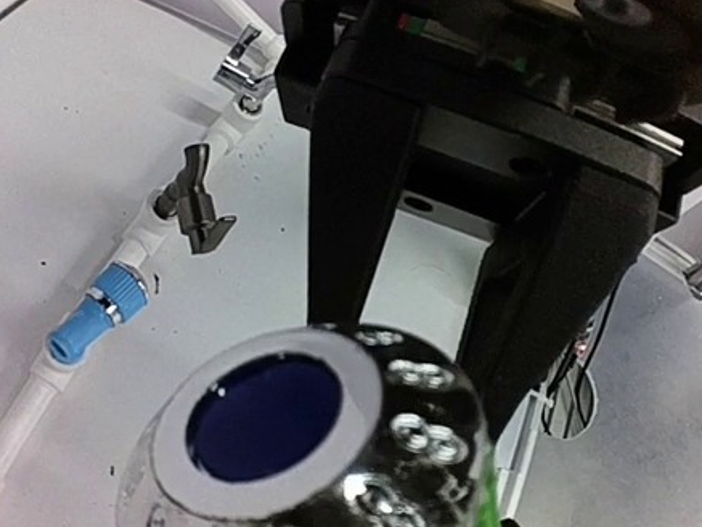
Q: What's the spatial distance between the surface at (95, 386) and the surface at (111, 164)?
A: 23.2 centimetres
Q: Note to self: check how much farther the surface at (95, 386) is from the camera than the surface at (384, 201).
A: 32.5 centimetres
Q: what depth is the surface at (111, 164) at
A: 52.8 centimetres
Q: How far is the surface at (18, 18) from me, looking through this camera?
A: 58.4 centimetres
Q: I need to know: is the surface at (318, 66) over 20 centimetres from the camera? Yes or no?
A: no
Q: At what distance from the camera does the surface at (673, 477) appear?
A: 52.6 centimetres
Q: I need the actual distance from the surface at (318, 66) to the surface at (469, 57), not the on-screen one.
A: 3.7 centimetres
Q: Tell me how far into the scene the surface at (469, 57) sits, measured from the camera.
A: 9.9 centimetres
